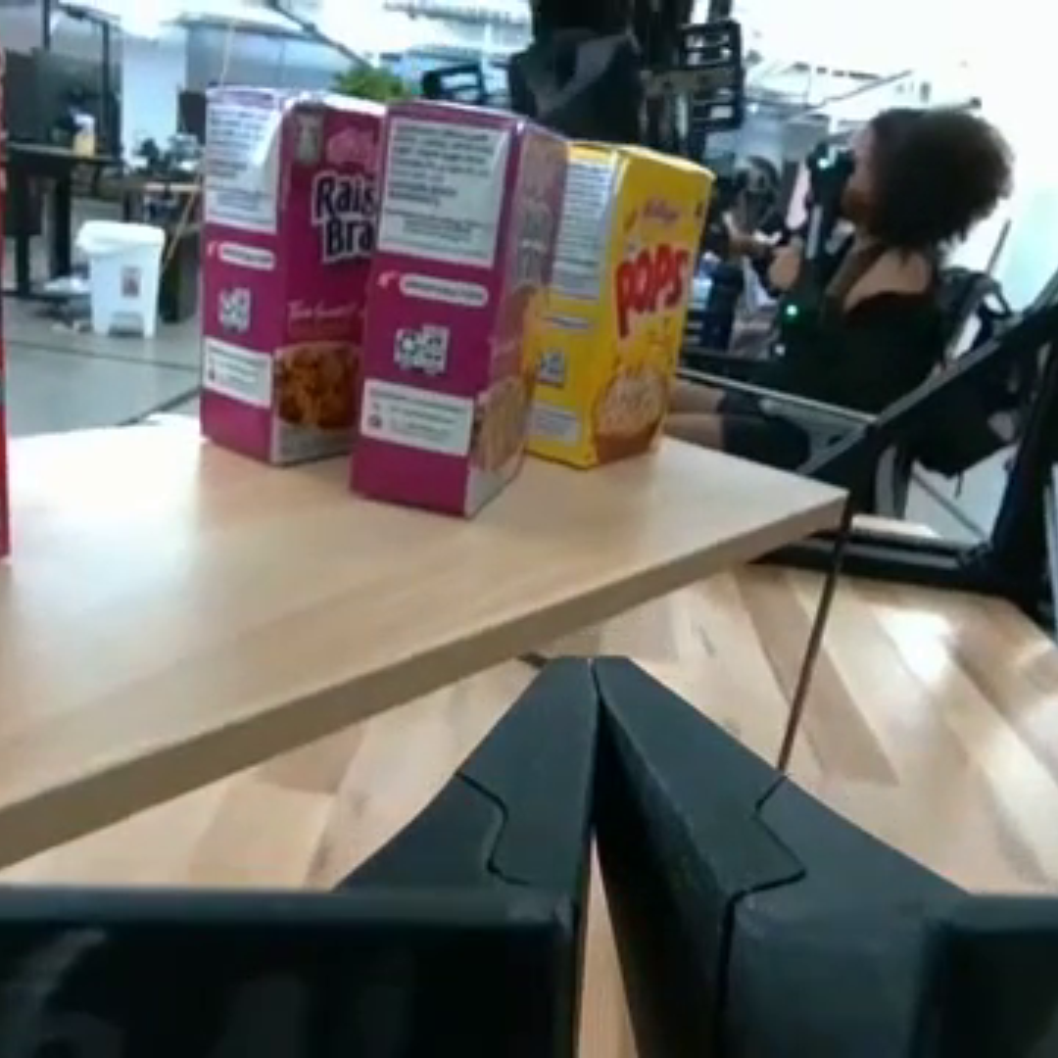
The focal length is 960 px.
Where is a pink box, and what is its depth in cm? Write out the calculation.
Position in the image: (292, 142)
Endpoints: (271, 462), (295, 96)
Size in pixels = √((295 − 271)² + (462 − 96)²) = 367 px
True size ≈ 11.9 cm
Depth = focal length × true size ÷ size in pixels = 960 × 11.9 ÷ 367 = 31.1 cm
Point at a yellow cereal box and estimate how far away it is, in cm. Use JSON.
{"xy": [612, 307], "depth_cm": 36.9}
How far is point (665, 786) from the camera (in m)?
0.074
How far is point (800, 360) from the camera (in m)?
1.914
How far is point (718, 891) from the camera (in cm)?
6.2
